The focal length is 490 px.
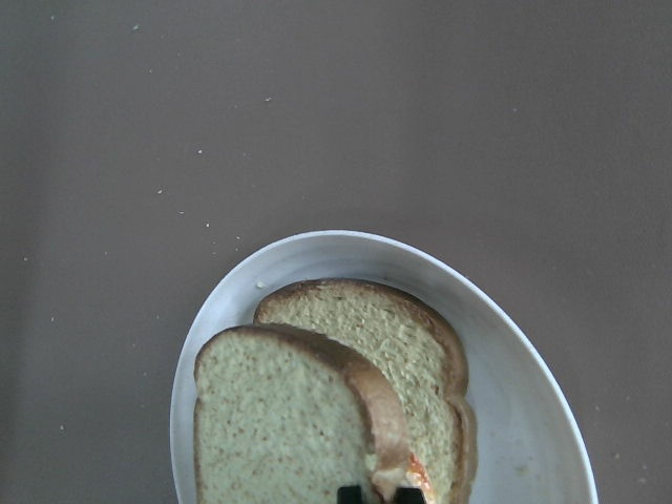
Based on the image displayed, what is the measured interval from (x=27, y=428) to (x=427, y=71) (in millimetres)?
401

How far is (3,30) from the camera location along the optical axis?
417 mm

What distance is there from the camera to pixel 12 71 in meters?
0.41

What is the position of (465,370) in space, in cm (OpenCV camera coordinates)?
(5.0, 4.6, 18.8)

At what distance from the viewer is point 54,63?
0.37 metres

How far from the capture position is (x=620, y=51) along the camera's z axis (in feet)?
0.56

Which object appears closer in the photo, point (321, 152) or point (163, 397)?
point (321, 152)

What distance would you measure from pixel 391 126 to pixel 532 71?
6.2 centimetres

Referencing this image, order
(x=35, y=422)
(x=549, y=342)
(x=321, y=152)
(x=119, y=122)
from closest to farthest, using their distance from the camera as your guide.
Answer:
(x=549, y=342), (x=321, y=152), (x=119, y=122), (x=35, y=422)

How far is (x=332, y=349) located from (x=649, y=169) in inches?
4.98

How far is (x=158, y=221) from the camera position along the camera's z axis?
304 millimetres

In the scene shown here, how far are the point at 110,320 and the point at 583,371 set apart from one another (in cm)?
28.7

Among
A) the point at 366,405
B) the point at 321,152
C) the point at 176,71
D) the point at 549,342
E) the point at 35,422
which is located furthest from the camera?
the point at 35,422

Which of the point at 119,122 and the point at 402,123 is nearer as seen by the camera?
the point at 402,123

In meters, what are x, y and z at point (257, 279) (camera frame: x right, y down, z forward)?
(-0.038, 0.014, 0.233)

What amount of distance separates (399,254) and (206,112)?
158 millimetres

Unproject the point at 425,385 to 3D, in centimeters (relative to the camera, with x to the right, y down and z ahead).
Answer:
(3.4, 5.2, 18.6)

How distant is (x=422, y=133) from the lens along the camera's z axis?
0.21 metres

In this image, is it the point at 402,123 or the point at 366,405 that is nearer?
the point at 366,405

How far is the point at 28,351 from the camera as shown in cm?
38.6

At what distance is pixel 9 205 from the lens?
40.7 centimetres

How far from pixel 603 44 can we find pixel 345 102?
109 mm

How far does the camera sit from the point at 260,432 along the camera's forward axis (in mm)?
180
